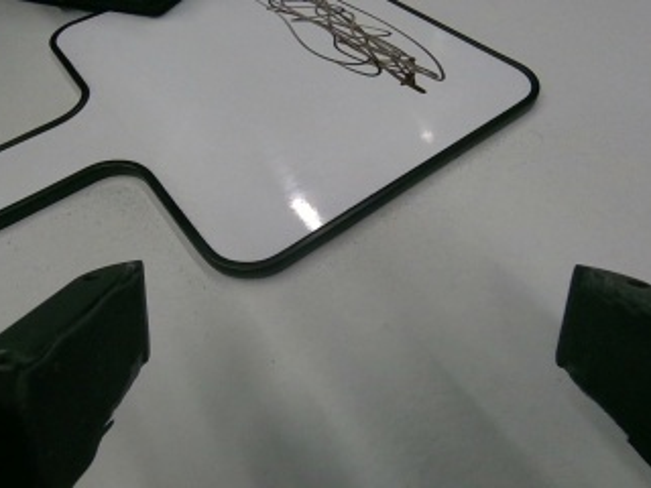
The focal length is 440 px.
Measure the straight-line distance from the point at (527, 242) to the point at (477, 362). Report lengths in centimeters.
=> 4.8 cm
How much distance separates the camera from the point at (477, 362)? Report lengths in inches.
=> 5.0 in
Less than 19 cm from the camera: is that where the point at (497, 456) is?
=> yes
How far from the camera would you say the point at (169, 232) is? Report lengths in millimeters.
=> 158 mm
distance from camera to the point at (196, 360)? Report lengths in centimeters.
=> 13.0 cm
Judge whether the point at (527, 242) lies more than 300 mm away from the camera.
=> no
